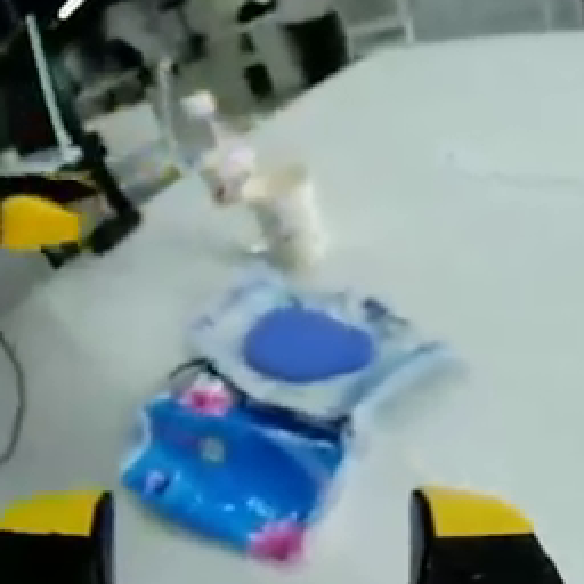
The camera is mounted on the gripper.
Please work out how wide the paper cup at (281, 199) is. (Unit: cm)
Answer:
5.4 cm
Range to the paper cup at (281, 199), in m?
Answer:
0.417 m
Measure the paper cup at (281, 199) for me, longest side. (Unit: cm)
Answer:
10.2 cm
